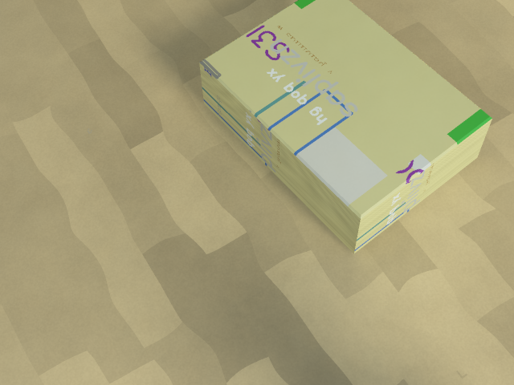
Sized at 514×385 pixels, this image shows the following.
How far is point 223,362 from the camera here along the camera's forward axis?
0.924 feet

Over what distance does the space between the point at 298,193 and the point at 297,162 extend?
2.0cm

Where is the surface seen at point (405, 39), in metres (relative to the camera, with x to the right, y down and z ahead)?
(0.064, -0.066, 0.355)

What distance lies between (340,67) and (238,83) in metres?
0.039

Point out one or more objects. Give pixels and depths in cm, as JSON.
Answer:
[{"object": "box", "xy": [343, 115], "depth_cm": 30.1}]

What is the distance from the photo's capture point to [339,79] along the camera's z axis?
0.309m

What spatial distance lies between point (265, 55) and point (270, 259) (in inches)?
3.08

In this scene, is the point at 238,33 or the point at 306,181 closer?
the point at 306,181

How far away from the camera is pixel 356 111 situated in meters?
0.302

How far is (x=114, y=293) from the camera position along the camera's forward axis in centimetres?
29.6

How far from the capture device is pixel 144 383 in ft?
0.913

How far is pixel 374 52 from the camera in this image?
0.316 meters

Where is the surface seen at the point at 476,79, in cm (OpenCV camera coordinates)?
(9.1, -4.7, 34.4)

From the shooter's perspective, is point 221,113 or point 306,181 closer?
point 306,181

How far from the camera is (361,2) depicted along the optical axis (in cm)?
36.7

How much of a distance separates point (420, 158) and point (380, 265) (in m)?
0.042

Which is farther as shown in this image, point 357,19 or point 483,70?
point 483,70

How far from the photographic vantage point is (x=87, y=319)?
0.953 feet
